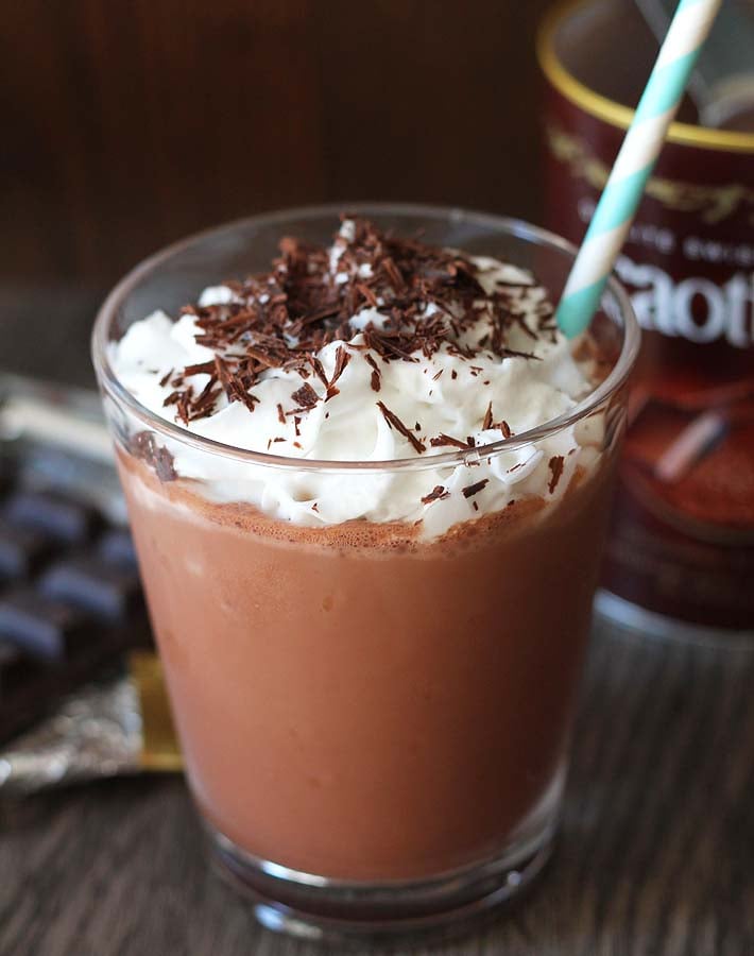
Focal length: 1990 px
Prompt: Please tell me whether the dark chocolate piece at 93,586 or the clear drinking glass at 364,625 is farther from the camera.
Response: dark chocolate piece

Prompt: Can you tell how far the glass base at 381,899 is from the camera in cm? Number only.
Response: 34.0

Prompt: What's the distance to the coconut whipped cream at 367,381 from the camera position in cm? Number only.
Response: 29.6

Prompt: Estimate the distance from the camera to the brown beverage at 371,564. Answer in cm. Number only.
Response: 29.4

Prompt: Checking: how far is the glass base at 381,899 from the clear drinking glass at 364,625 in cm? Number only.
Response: 6.3

